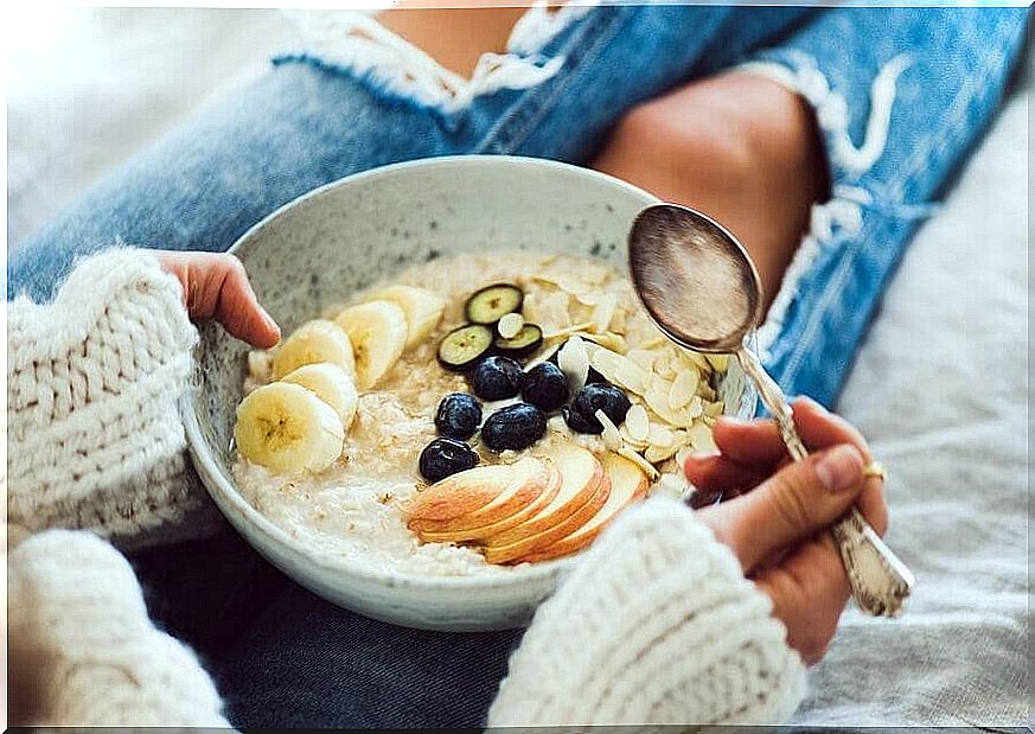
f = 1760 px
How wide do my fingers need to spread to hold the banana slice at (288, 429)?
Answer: about 3.4 centimetres
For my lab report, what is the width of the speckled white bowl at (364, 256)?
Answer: about 18.5 centimetres
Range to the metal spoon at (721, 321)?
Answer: about 56.0 centimetres
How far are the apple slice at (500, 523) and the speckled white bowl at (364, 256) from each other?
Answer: about 13.0 centimetres
